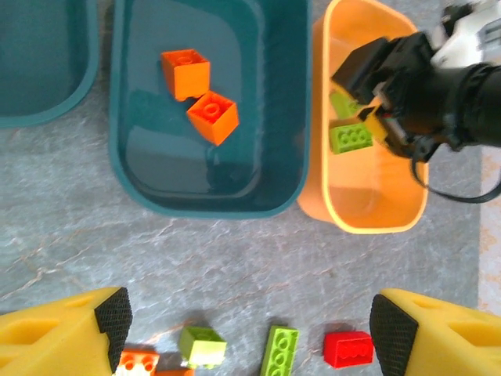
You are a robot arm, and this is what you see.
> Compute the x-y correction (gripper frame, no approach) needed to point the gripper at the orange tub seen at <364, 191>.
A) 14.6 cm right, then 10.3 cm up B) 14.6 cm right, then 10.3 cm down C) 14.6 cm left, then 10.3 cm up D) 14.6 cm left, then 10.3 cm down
B
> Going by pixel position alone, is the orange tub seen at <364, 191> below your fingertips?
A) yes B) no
B
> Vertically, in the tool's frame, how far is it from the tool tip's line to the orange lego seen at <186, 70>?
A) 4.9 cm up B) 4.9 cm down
A
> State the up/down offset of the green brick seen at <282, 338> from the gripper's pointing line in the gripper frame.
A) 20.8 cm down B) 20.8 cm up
A
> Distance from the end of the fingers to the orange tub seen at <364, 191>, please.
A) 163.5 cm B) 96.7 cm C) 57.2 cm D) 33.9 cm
D
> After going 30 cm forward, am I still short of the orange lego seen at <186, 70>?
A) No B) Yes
A
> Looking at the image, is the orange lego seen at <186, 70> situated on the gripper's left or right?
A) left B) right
A
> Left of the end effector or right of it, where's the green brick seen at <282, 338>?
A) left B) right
B
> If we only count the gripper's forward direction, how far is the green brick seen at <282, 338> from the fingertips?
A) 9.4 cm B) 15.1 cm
B
